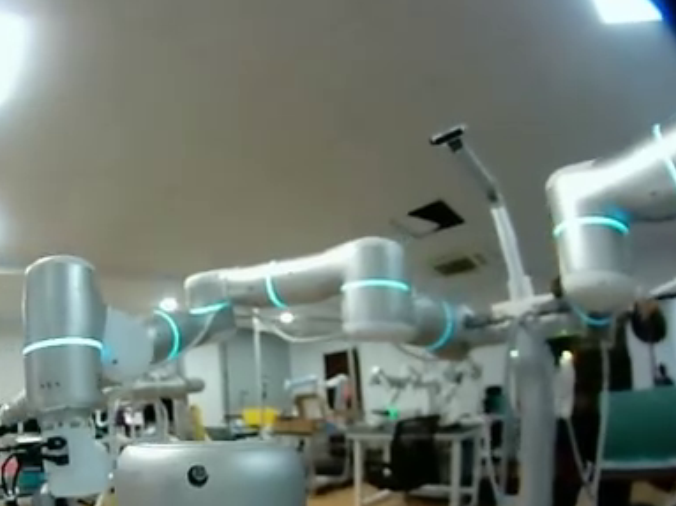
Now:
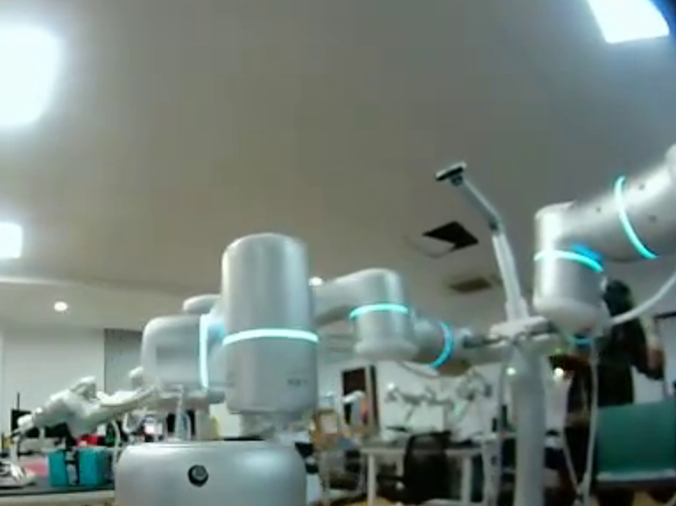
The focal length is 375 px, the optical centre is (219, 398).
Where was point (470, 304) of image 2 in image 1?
[457, 285]
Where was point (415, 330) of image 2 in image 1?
[414, 309]
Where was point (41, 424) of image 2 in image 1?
[11, 420]
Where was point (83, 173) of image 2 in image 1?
[52, 157]
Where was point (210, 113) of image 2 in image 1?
[184, 89]
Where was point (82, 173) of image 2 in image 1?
[51, 157]
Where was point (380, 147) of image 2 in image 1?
[363, 123]
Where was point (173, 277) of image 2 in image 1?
[150, 262]
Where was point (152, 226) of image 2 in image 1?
[126, 210]
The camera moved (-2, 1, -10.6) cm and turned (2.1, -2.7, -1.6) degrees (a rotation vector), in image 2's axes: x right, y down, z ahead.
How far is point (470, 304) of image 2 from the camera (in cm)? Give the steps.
In image 1: (457, 285)
Lens distortion: too large to triangulate
Depth by eye ≈ 394.8 cm
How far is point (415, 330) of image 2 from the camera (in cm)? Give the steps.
In image 1: (414, 309)
Lens distortion: too large to triangulate
Depth by eye ≈ 70.5 cm
